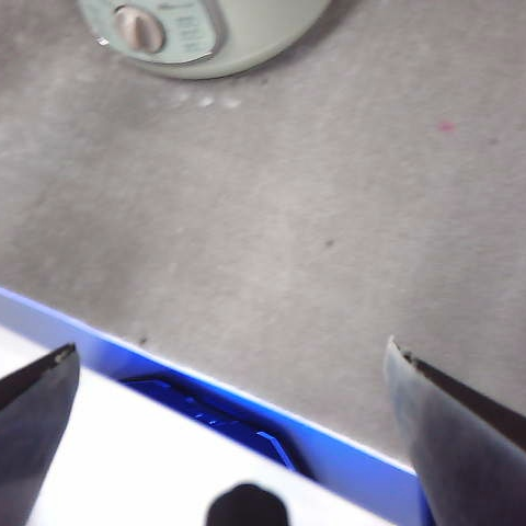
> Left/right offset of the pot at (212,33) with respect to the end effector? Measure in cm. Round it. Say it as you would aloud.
left by two centimetres
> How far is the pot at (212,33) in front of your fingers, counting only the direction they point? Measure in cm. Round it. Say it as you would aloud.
twenty-nine centimetres
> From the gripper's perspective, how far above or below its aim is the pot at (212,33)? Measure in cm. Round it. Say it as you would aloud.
up by ten centimetres
